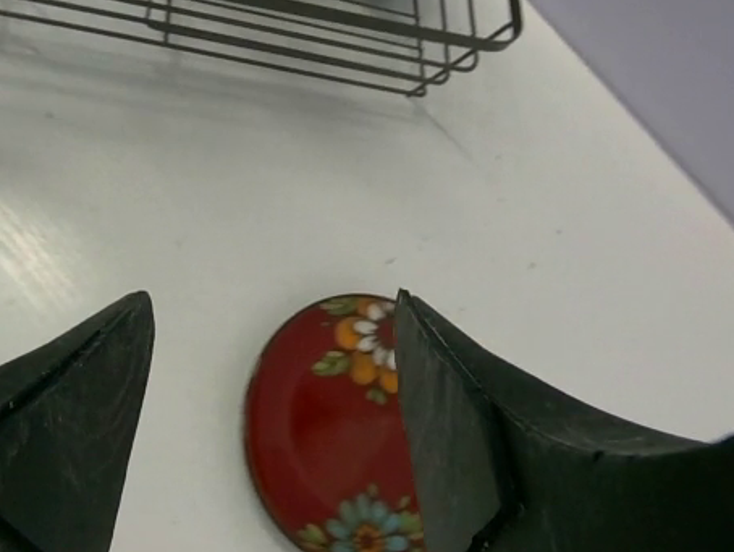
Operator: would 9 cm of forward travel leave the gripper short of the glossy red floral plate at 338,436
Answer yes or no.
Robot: No
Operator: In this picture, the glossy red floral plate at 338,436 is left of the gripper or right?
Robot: Right
